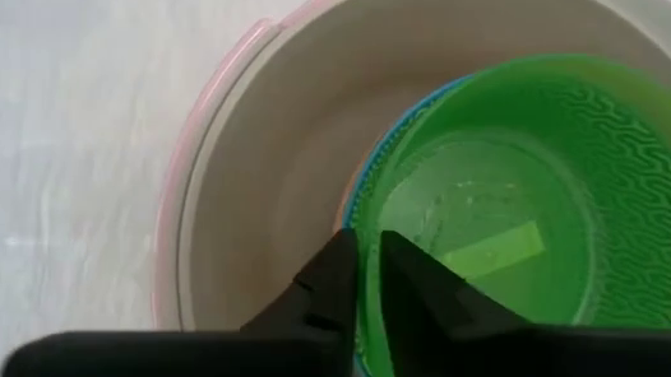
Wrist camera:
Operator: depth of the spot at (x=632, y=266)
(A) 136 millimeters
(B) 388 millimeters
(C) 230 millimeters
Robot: A
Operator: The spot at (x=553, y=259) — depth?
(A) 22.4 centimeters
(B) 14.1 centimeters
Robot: B
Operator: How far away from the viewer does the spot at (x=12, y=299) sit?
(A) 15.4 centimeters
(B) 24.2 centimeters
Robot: A
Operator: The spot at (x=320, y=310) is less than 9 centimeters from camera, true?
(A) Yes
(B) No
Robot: A
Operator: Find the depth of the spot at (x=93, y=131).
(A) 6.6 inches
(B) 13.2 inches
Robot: A
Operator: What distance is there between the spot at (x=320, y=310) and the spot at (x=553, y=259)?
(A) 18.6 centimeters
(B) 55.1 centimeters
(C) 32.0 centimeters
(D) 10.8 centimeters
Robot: D
